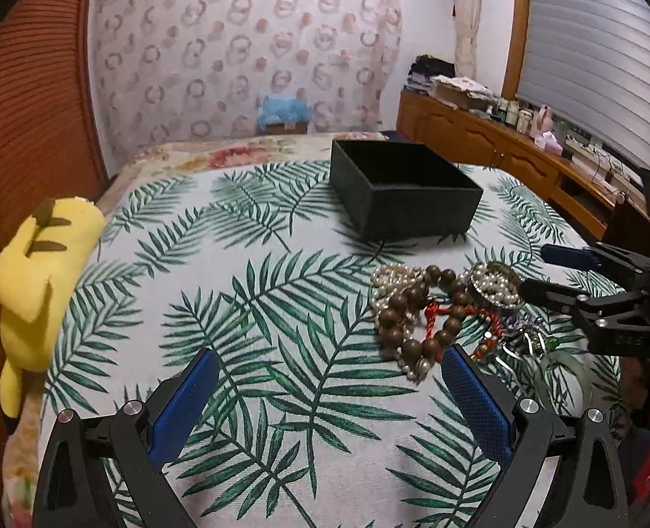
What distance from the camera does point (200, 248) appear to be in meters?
0.237

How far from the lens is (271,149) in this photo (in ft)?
3.869

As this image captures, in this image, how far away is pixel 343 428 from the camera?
0.134m

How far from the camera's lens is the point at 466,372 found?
3.37 inches

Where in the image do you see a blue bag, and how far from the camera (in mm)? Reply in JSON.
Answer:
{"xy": [283, 108], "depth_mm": 1792}

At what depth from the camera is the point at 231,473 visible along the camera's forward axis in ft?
0.357

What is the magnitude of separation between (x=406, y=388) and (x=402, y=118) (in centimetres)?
240.0

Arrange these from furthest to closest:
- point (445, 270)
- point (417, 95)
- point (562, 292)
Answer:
point (417, 95), point (445, 270), point (562, 292)

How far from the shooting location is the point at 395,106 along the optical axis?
2047mm

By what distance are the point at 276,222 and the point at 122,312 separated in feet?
0.553

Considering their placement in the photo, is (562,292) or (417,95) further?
(417,95)

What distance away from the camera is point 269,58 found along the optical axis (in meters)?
1.556

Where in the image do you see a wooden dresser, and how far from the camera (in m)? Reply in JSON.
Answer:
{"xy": [502, 149], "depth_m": 1.214}

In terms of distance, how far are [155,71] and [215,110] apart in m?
0.594

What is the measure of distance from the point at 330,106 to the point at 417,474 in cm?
224.2

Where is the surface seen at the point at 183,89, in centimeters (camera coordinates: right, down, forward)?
(-101.2, -124.6, 149.1)

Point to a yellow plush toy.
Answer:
[34,274]

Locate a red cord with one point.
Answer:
(474, 313)

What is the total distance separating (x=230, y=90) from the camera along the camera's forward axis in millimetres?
1628

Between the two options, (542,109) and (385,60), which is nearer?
(542,109)

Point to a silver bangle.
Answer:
[495,284]

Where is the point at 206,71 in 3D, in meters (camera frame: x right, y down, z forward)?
(-0.840, -1.357, 1.466)
